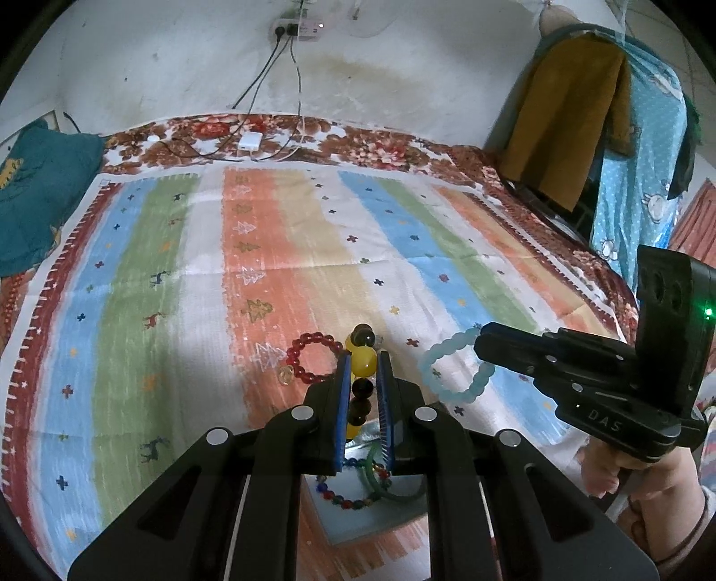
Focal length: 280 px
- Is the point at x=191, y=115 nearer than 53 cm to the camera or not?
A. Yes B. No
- B
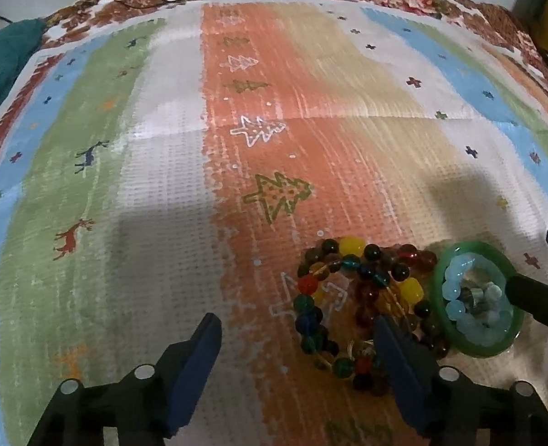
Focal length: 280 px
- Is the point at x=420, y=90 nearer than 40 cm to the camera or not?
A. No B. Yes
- B
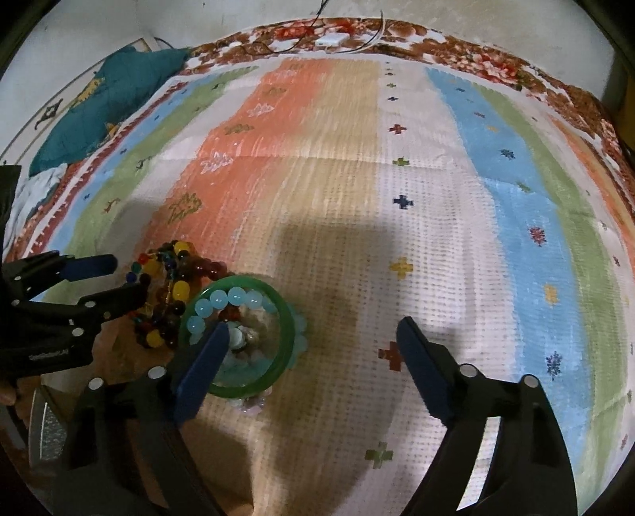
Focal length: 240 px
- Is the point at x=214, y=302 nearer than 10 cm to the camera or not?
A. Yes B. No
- B
